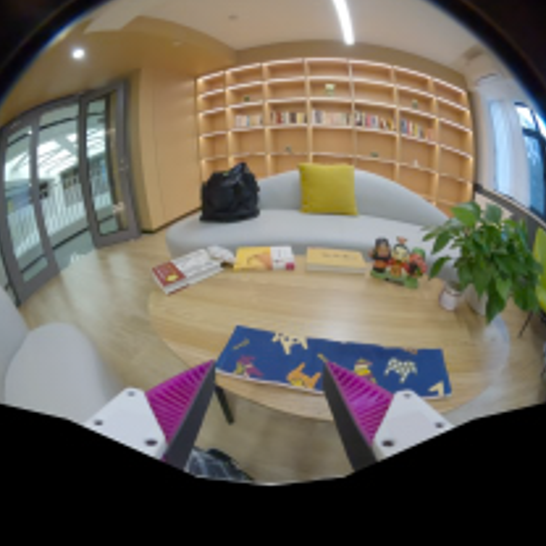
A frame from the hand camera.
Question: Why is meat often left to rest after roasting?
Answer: Resting lets the juices settle back through the meat, so less is lost when it's sliced.

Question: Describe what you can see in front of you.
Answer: I see a lounge with a wooden table holding books, figurines, a plant and a blue cloth, with a curved grey sofa and a lit bookcase behind it and my two gripper jaws in the foreground.

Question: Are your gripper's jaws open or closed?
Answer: Your gripper's jaws are open, with a wide gap between them.

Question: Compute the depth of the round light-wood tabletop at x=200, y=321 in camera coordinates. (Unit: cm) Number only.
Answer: 54.7

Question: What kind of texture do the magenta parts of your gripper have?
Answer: Ridged, with parallel ribs

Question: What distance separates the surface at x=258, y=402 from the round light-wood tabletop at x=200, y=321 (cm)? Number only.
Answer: 26.7

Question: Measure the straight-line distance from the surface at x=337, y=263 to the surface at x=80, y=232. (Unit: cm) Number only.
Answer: 386.6

